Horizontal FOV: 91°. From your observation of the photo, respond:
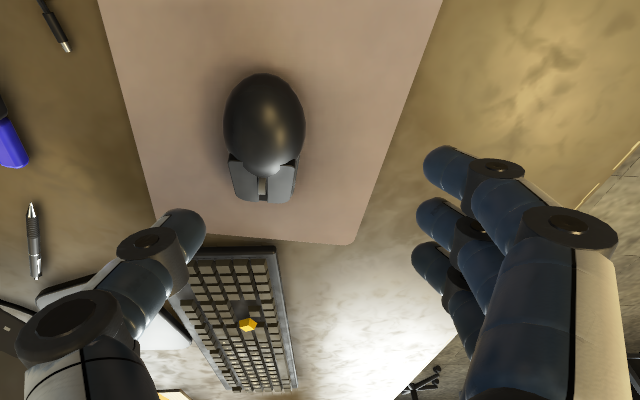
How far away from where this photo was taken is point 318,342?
1.716 ft

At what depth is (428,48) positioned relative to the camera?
0.211 meters

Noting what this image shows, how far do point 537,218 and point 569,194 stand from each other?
0.997ft

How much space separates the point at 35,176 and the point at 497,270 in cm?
35.8

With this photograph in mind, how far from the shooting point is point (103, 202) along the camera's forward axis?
0.299 meters

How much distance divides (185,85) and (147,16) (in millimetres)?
45

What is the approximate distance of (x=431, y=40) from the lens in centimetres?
20.8

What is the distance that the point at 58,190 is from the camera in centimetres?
28.8

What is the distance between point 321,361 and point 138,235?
55.1cm

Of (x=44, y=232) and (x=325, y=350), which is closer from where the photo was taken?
(x=44, y=232)

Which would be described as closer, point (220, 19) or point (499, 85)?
point (220, 19)

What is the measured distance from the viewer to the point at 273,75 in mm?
213

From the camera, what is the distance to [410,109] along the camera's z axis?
0.792 ft

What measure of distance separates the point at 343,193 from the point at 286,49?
0.135 m

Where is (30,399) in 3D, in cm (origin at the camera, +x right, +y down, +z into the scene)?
(-6.0, 4.1, 6.5)

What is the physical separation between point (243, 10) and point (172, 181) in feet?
0.519

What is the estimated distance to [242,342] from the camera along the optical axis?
0.467m

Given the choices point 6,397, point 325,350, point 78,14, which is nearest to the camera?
point 78,14

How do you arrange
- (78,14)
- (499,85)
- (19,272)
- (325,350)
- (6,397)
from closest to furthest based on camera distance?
1. (78,14)
2. (499,85)
3. (6,397)
4. (19,272)
5. (325,350)

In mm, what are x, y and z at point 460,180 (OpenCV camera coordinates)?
(47, -7, 105)

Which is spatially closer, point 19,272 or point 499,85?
point 499,85

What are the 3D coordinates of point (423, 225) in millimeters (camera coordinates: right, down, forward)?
(43, 10, 129)

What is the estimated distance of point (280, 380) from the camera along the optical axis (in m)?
0.597
